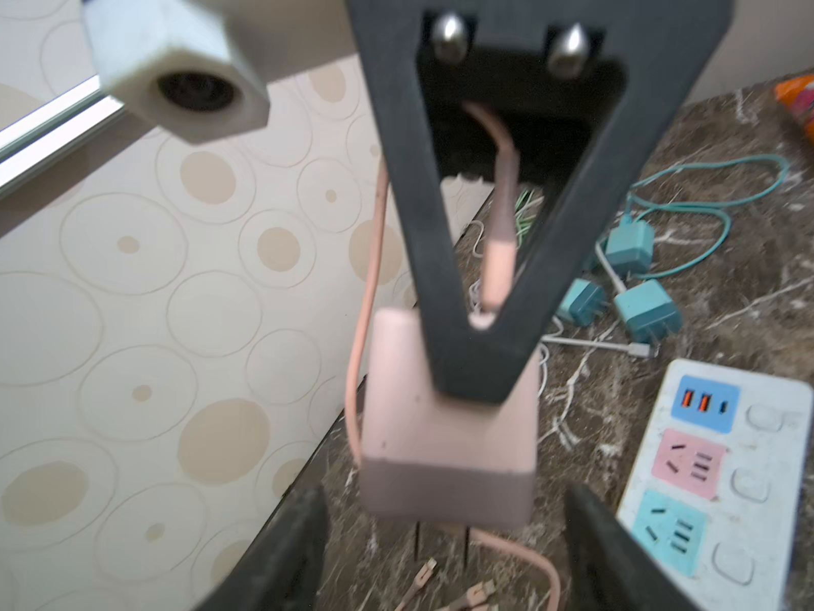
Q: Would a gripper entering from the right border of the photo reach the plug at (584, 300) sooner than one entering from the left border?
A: Yes
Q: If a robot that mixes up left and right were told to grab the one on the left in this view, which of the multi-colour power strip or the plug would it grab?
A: The multi-colour power strip
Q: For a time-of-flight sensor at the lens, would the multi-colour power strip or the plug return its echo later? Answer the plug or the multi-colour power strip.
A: The plug
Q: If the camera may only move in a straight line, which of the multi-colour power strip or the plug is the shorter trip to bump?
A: The multi-colour power strip
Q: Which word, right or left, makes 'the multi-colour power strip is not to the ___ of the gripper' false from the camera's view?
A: Right
